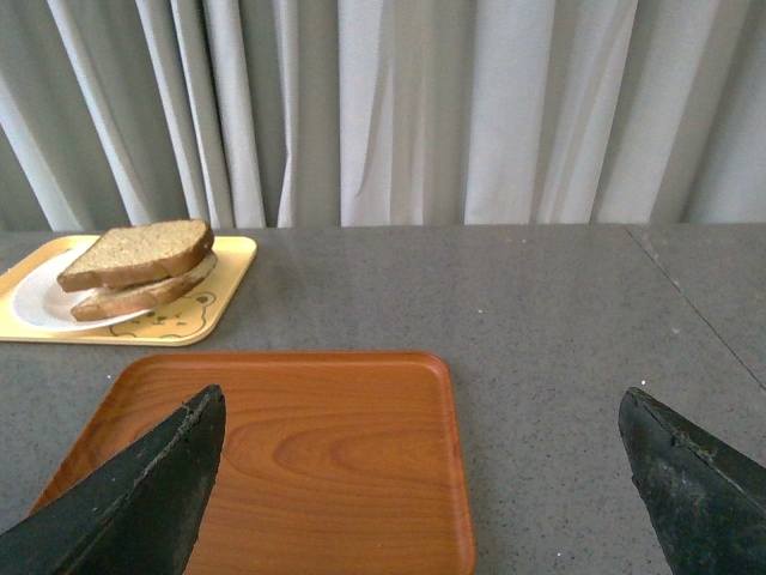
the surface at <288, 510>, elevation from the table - 0.00 m
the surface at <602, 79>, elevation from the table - 0.20 m
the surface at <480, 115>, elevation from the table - 0.16 m
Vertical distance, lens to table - 0.32 m
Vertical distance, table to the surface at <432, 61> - 0.22 m
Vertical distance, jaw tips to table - 0.24 m
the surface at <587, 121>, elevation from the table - 0.15 m
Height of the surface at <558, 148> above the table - 0.12 m
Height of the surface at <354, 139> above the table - 0.13 m
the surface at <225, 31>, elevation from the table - 0.26 m
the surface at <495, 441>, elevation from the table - 0.00 m
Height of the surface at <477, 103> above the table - 0.17 m
